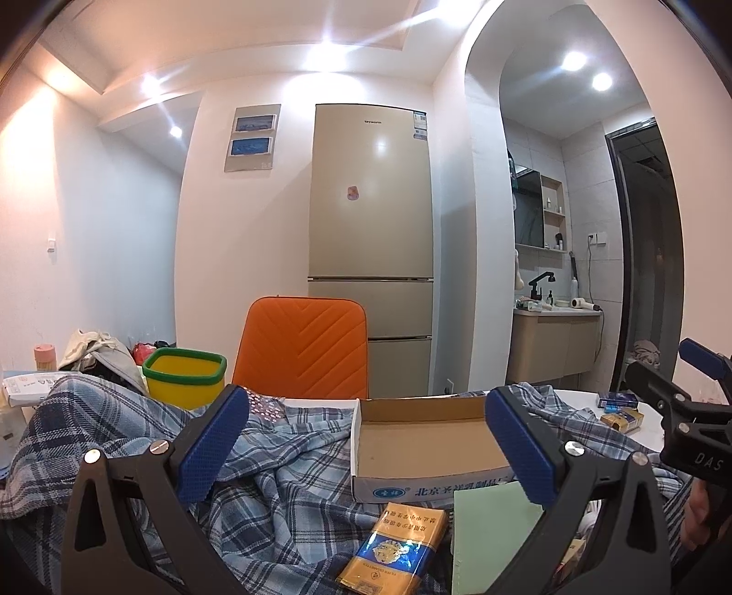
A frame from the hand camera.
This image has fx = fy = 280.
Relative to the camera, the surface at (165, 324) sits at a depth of 112.6 in.
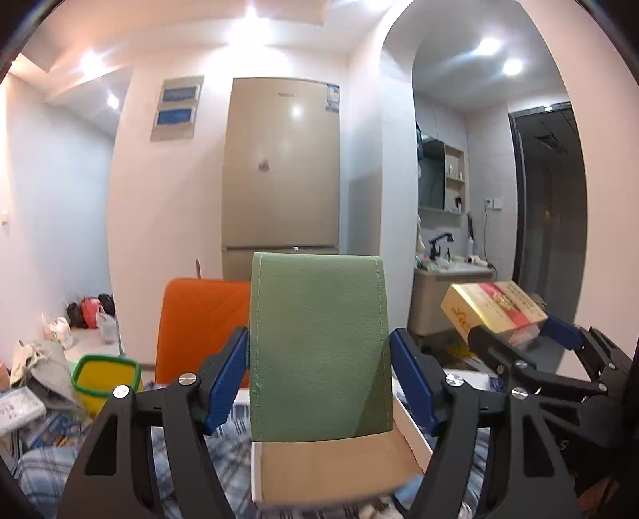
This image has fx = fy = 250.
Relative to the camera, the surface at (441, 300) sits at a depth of 54.9 in.
